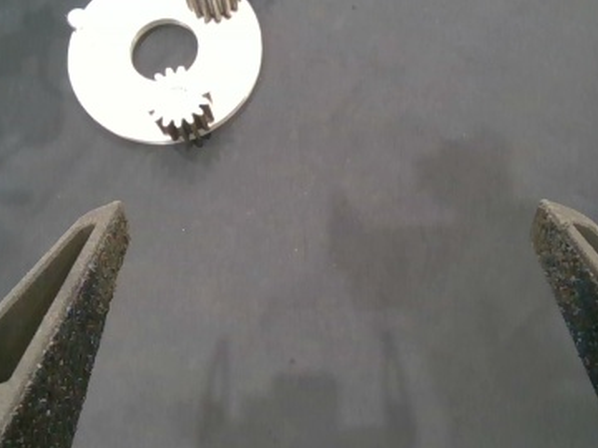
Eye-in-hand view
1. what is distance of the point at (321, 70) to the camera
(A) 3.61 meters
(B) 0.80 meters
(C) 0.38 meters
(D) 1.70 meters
(C)
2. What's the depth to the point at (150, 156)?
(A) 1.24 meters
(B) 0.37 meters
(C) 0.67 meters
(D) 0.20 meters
(B)
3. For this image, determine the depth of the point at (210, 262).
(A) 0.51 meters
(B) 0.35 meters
(B)
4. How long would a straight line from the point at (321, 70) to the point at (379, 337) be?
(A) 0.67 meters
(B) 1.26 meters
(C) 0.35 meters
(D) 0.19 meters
(D)
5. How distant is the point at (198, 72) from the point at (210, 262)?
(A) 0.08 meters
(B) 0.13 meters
(B)
